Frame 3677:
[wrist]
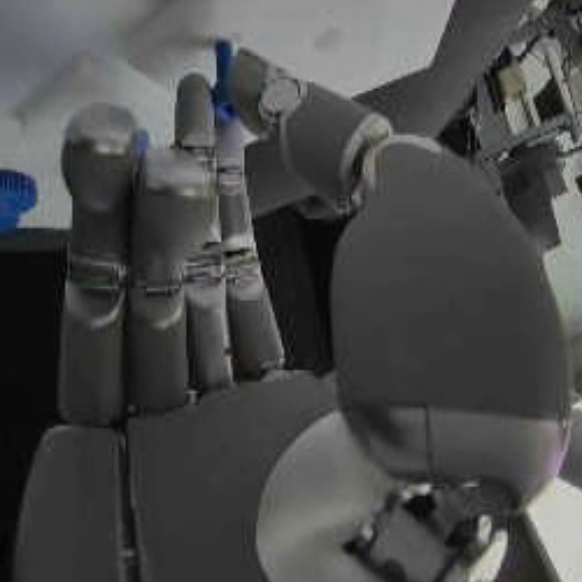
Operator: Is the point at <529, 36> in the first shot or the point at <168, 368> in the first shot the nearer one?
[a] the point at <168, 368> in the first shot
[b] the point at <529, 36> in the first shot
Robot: a
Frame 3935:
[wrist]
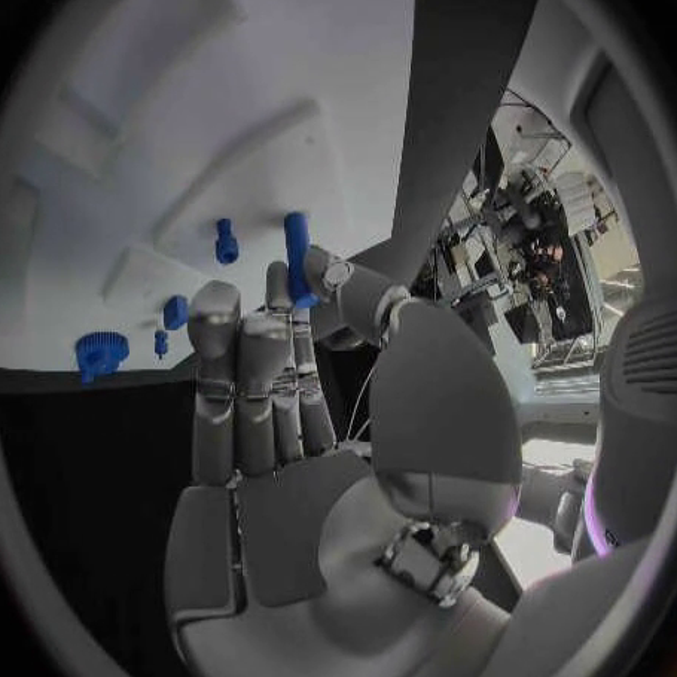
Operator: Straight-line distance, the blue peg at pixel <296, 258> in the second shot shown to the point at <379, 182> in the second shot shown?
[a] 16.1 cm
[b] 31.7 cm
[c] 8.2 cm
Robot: c
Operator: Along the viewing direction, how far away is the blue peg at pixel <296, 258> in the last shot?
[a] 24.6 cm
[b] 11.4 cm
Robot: b
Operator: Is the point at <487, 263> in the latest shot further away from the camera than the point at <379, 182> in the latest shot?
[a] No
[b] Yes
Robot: b
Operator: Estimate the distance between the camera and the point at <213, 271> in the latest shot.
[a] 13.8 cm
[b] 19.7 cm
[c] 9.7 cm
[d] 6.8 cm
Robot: a
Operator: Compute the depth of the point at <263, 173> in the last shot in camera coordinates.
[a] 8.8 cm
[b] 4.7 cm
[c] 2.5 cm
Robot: a
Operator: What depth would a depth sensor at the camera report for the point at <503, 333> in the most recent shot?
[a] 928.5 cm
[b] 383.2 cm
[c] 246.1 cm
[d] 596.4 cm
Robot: c
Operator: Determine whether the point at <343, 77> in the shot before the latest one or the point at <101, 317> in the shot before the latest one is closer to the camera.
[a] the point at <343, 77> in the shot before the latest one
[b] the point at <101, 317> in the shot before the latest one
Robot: b
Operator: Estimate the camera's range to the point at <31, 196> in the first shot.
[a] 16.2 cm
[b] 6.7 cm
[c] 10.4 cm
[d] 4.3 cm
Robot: a
